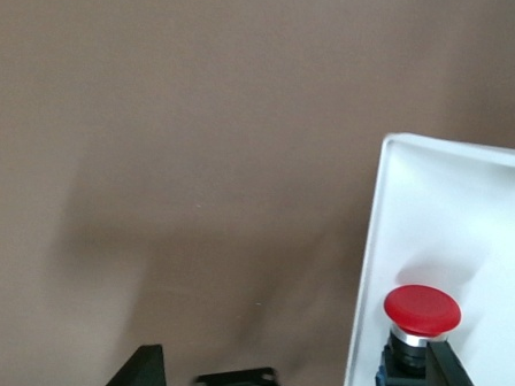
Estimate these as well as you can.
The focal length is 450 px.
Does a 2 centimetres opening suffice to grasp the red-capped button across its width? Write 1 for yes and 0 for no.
0
